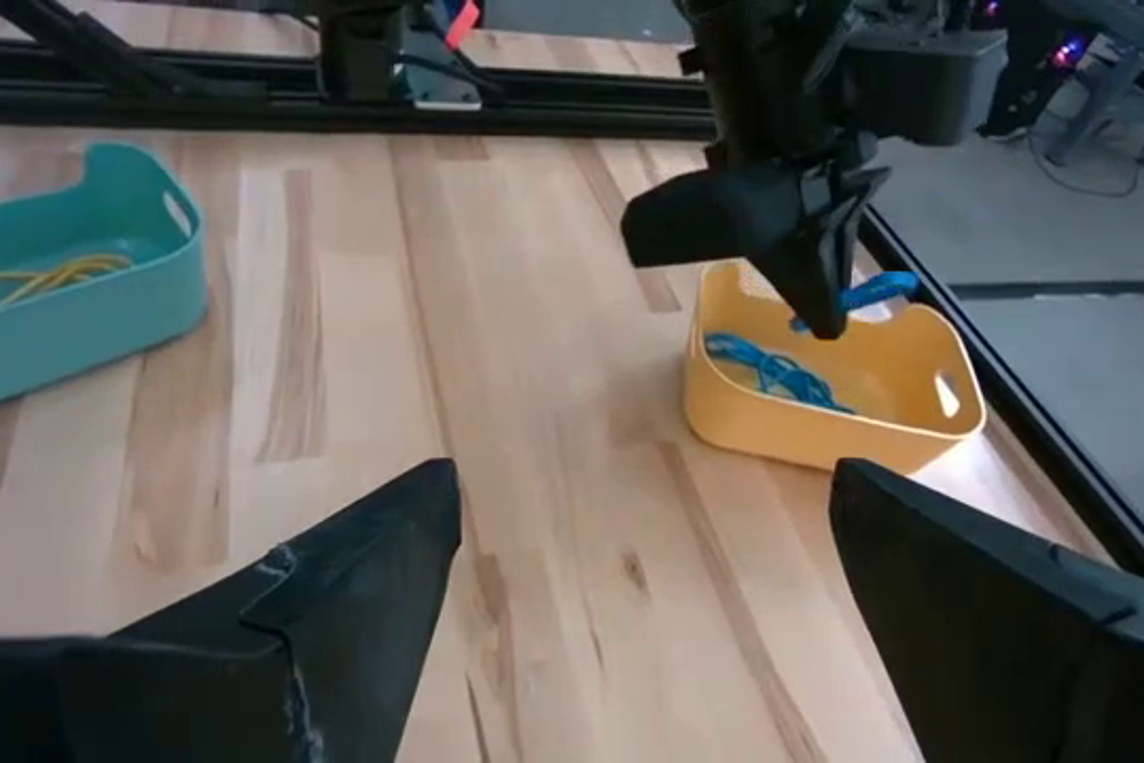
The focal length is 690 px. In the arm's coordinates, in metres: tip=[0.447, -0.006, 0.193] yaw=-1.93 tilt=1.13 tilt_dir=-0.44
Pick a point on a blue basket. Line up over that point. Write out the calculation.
Blue basket: at (1, 350)
Going straight down, the gripper lands: below the image
Gap right in the image ~ -0.239 m
Gap up in the image ~ 0.143 m
Image right, in the arm's axes = (cos(yaw), sin(yaw)) = (cos(-1.93), sin(-1.93)) = (-0.352, -0.936)
Image up, in the arm's axes = (-sin(yaw), cos(yaw)) = (0.936, -0.352)
Move = gap right * image right + gap up * image up = -0.239 * (-0.352, -0.936) + 0.143 * (0.936, -0.352) = (0.218, 0.173) m
New position = tip + move = (0.447, -0.006) + (0.218, 0.173) = (0.665, 0.167) m
Distance to move = sqrt(0.218**2 + 0.173**2) = 0.278 m
Lined up before the move (within 0.02 m)? 0.278 >= 0.02, so no
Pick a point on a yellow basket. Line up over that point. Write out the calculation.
Yellow basket: at (897, 371)
Going straight down, the gripper lands: below the image
Gap right in the image ~ 0.207 m
Gap up in the image ~ 0.231 m
Image right, in the arm's axes = (cos(yaw), sin(yaw)) = (cos(-1.93), sin(-1.93)) = (-0.352, -0.936)
Image up, in the arm's axes = (-sin(yaw), cos(yaw)) = (0.936, -0.352)
Move = gap right * image right + gap up * image up = 0.207 * (-0.352, -0.936) + 0.231 * (0.936, -0.352) = (0.143, -0.275) m
New position = tip + move = (0.447, -0.006) + (0.143, -0.275) = (0.590, -0.281) m
Distance to move = sqrt(0.143**2 + (-0.275)**2) = 0.310 m
Lined up before the move (within 0.02 m)? 0.310 >= 0.02, so no
